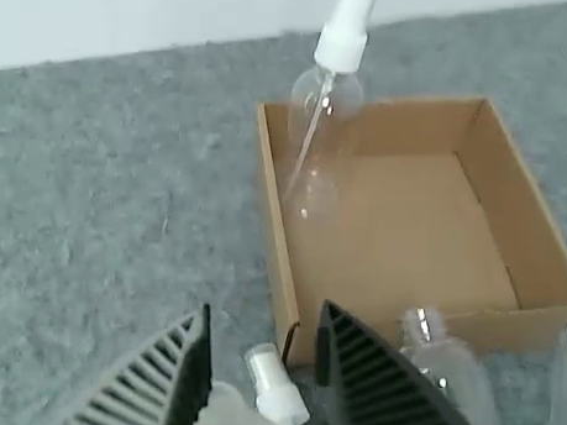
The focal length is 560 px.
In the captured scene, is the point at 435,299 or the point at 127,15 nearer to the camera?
the point at 435,299

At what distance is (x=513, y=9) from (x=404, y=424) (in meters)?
0.47

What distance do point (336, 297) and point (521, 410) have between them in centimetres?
10.4

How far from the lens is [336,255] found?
1.046 feet

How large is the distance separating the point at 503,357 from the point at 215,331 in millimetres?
146

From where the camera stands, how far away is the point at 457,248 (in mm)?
324

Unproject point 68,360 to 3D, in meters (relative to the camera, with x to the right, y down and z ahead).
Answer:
(-0.105, 0.072, 0.268)

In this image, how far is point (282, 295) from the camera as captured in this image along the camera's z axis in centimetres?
26.4

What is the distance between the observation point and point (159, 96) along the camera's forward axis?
15.28 inches

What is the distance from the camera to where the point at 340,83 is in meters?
0.30

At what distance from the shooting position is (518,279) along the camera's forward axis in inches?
12.01

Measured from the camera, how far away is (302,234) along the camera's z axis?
0.33m

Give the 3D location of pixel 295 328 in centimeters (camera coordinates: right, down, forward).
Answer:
(0.6, 5.1, 24.6)

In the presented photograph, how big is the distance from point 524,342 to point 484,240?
71mm

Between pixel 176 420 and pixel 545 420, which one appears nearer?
pixel 176 420

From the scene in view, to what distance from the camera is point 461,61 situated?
43.5 centimetres

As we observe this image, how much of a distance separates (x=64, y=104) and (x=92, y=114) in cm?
2.2

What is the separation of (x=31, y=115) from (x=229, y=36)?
170mm

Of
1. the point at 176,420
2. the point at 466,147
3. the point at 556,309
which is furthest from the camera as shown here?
the point at 466,147

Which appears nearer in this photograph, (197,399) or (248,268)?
(197,399)

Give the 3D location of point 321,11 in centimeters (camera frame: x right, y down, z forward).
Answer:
(3.1, -16.3, 46.1)

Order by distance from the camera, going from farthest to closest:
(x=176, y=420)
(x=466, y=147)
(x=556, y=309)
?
(x=466, y=147) > (x=556, y=309) > (x=176, y=420)

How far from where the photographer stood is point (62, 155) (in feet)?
1.15
